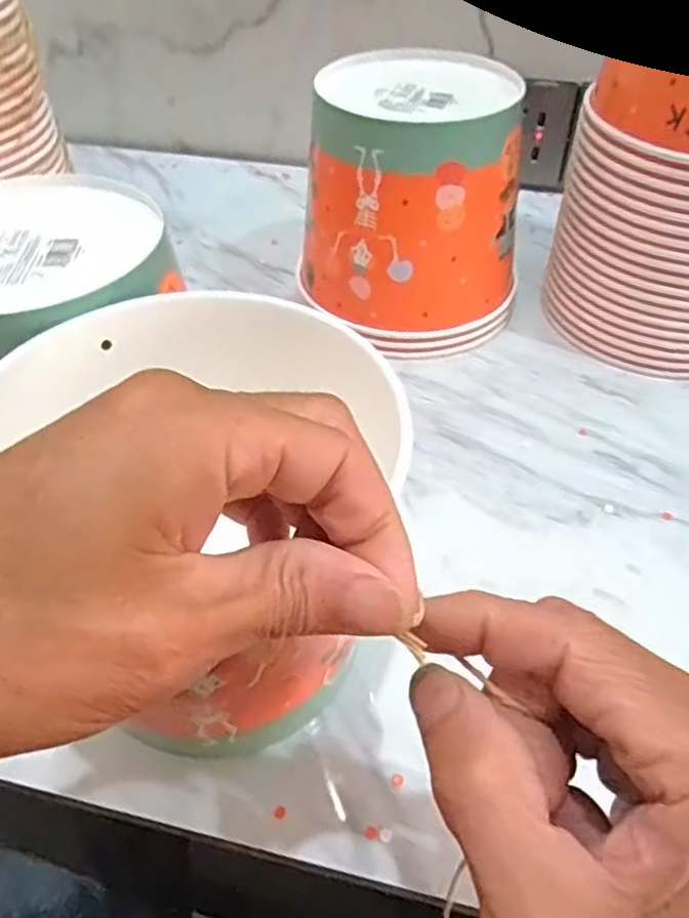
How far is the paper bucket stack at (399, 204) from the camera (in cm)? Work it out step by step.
Endpoints: (411, 49), (411, 357)
Physical span: about 21.2 cm
Span in the image = 357 - 49 = 308 px
Focal length: about 720 px
Distance from the camera = focal length * physical span / span in the image = 720 * 21.2 / 308 = 49.6 cm
